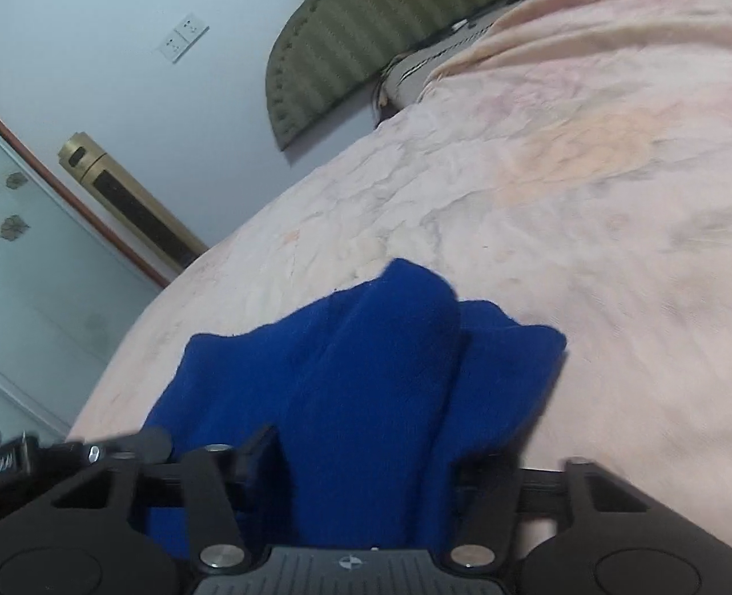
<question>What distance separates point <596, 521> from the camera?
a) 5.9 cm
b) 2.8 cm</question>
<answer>a) 5.9 cm</answer>
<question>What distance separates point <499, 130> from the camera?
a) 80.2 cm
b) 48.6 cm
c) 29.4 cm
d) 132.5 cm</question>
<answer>c) 29.4 cm</answer>
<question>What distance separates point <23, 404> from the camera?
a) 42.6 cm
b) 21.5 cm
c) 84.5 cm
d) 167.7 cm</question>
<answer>c) 84.5 cm</answer>
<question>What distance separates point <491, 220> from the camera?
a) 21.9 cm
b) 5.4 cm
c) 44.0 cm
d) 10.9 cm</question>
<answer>a) 21.9 cm</answer>
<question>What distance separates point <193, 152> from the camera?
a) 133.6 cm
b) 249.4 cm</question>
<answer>a) 133.6 cm</answer>
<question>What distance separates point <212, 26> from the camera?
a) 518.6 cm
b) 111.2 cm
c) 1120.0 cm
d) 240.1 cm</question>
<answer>b) 111.2 cm</answer>
